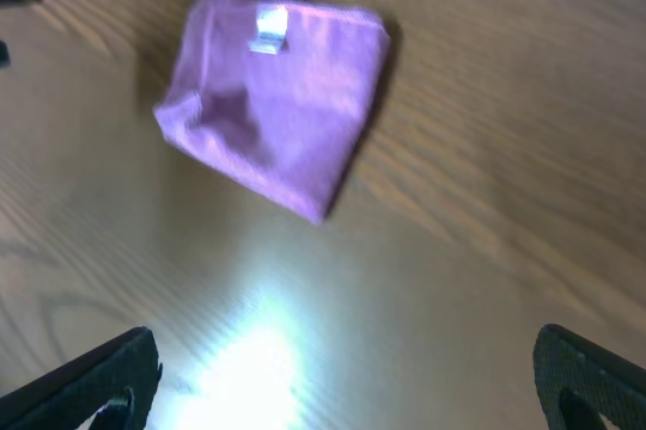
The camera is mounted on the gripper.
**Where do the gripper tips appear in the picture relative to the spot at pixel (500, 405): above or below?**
above

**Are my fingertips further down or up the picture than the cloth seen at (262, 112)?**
down

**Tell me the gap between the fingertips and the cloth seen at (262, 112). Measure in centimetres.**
23.2

